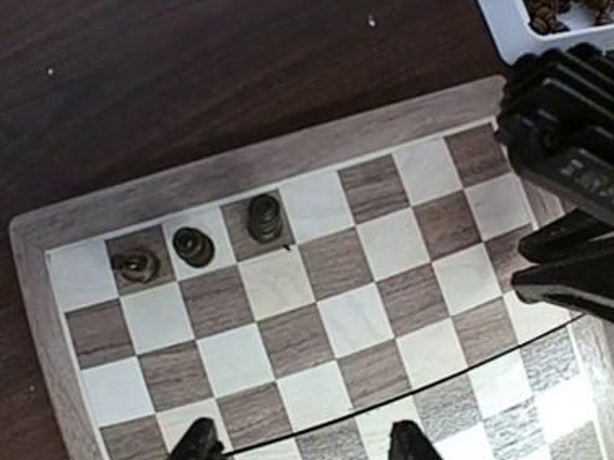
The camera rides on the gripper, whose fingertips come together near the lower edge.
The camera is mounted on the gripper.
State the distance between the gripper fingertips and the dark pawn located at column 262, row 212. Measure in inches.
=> 6.3
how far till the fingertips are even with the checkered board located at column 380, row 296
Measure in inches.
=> 5.9
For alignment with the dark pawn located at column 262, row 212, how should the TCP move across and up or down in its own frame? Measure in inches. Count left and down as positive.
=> (0.8, 1.5)
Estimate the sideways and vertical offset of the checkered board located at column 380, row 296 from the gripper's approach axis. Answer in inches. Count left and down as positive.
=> (-1.4, 3.2)
